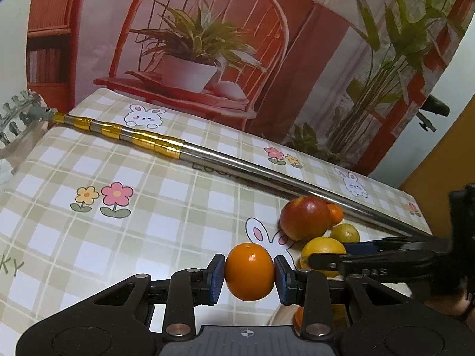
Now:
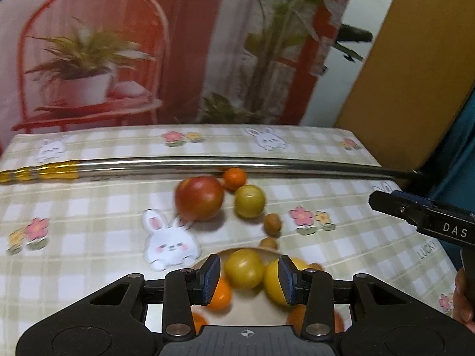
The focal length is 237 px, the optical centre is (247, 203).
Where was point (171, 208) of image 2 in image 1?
[271, 223]
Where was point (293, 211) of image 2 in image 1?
hidden
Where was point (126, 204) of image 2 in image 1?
[229, 205]
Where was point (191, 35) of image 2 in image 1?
[305, 61]
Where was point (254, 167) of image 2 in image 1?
[347, 208]
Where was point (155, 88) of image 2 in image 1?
[255, 99]
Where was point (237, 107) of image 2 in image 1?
[321, 144]
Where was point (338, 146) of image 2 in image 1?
[405, 208]
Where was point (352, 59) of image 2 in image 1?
[427, 128]
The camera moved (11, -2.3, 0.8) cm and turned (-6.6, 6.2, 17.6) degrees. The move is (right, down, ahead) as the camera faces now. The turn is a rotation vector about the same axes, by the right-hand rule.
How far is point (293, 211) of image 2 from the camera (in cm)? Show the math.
In image 1: hidden, so can't triangulate
Estimated depth ≈ 38.1 cm
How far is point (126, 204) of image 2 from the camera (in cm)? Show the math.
In image 1: (229, 205)
Lens distortion: too large to triangulate
Estimated depth ≈ 30.7 cm
